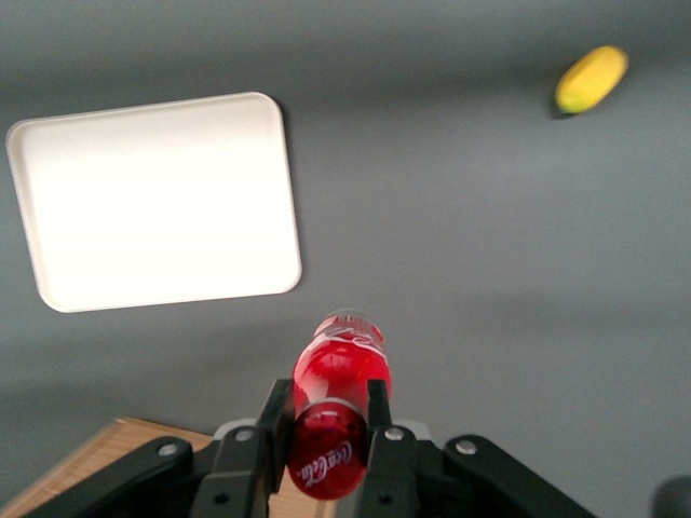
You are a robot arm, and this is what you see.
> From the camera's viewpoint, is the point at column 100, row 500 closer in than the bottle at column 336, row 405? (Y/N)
Y
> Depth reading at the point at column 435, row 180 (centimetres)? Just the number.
55.0
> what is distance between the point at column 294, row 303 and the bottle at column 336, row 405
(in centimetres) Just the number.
45.1
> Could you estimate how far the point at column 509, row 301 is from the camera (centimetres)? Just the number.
56.8
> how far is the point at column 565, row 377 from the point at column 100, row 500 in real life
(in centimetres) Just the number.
61.7
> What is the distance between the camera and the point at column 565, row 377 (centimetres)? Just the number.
58.0
